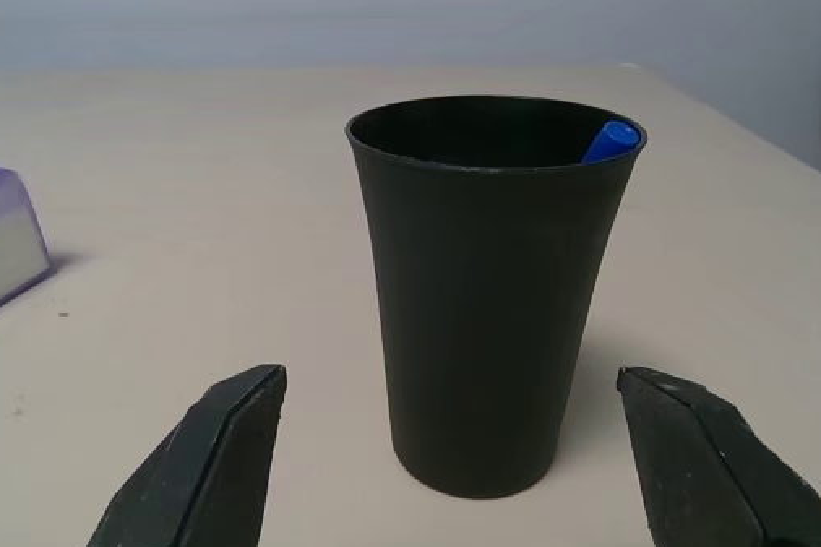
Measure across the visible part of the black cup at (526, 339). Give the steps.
True size ≈ 13.2 cm
Edges: (490, 96), (546, 471)
Size in the image = √((546 - 490)² + (471 - 96)²) = 379 px
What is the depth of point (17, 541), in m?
0.206
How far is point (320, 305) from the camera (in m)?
0.341
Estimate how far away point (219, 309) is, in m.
0.339
